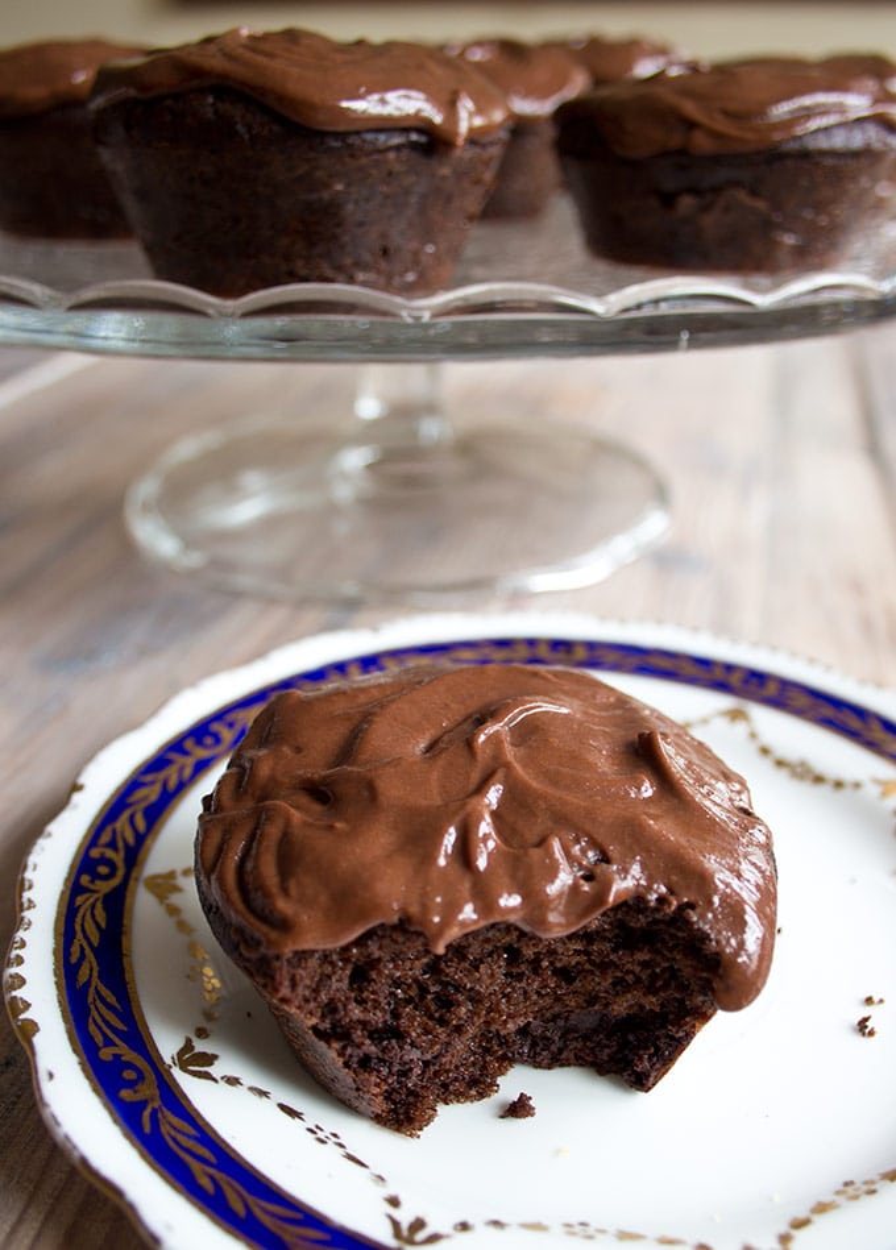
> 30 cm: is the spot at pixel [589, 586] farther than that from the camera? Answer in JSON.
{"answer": true}
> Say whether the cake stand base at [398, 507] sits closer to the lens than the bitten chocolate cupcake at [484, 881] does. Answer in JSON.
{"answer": false}
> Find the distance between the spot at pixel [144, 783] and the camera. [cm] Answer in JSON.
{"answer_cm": 27.4}
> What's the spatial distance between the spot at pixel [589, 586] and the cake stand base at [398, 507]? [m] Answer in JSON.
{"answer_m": 0.054}
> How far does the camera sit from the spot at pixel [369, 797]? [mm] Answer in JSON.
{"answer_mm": 239}
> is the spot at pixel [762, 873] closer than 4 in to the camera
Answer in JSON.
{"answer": false}
